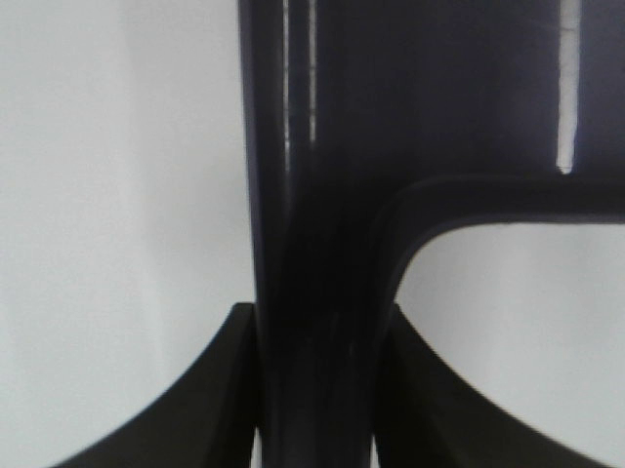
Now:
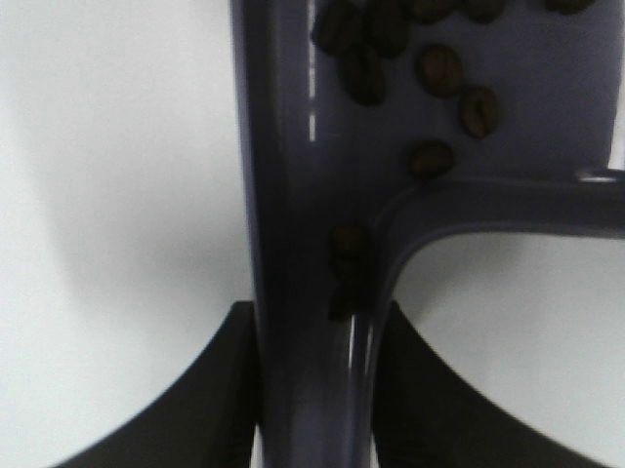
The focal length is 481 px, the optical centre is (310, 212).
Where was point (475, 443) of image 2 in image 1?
on the gripper
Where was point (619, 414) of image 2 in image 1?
[536, 343]
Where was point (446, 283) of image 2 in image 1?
[431, 250]
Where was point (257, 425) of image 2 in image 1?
on the gripper
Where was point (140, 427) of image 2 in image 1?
on the gripper
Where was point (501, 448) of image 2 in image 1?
on the gripper
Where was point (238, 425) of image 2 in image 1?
on the gripper
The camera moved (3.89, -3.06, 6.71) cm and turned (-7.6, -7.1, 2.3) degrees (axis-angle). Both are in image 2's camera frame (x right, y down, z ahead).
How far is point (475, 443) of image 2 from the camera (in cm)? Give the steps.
Match in image 1: it moves with the camera, so can't triangulate
Depth ≈ 6.5 cm
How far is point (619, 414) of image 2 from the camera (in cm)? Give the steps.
Match in image 1: (536, 343)
Lens distortion: small
With the camera's turn undone = (536, 343) rotated by (7.6, 7.1, -2.3) degrees = (610, 272)
Disparity in y = 272 − 414 = -142 px
Pixels from centre = 272 − 212 = 60 px
Depth = (focal length × move down − pixels from centre × move ahead) / disparity = (481 × (-3.06) − 60 × 6.71) / (-142) = (-1471.86 − 402.6) / (-142) = -1874.46 / (-142) = 13.2 cm
